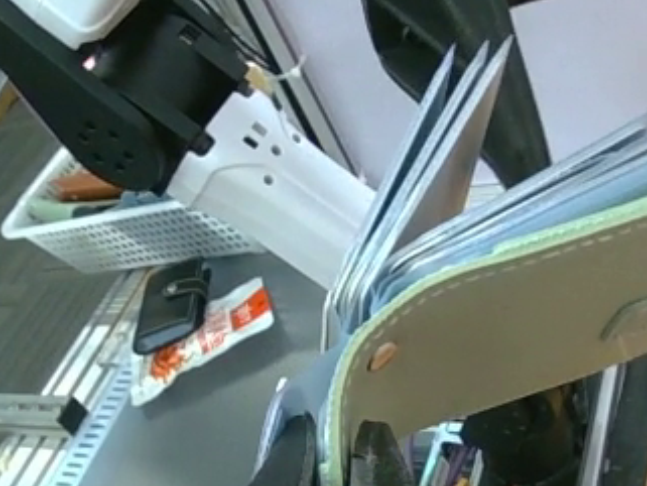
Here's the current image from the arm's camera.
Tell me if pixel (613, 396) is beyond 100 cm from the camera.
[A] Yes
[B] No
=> B
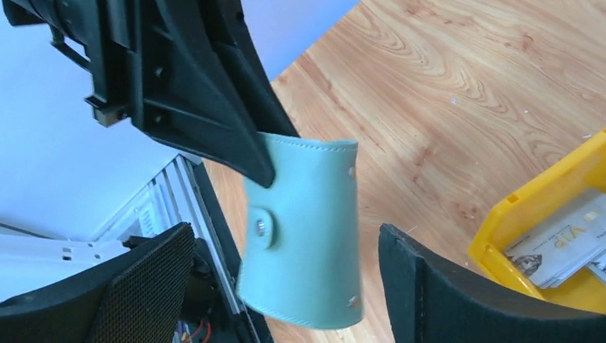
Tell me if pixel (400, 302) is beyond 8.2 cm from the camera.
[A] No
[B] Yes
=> B
